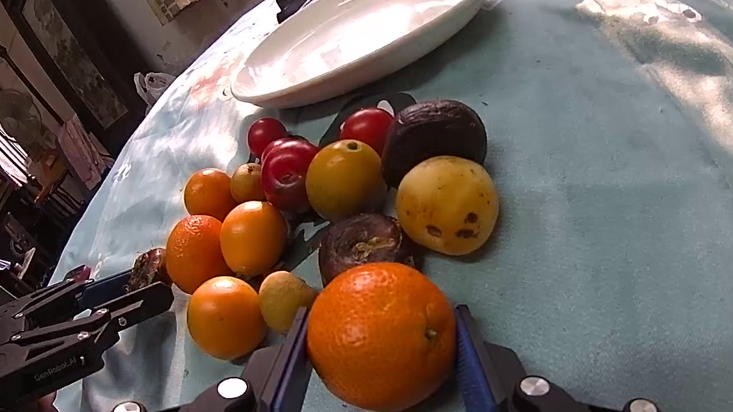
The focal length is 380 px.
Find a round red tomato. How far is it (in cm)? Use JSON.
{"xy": [266, 130], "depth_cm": 24.7}
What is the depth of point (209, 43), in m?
1.307
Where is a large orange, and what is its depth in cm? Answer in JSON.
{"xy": [382, 325], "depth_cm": 9.6}
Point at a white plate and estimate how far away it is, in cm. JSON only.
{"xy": [375, 25], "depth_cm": 32.2}
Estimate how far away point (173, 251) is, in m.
0.184
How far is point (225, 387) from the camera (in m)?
0.072
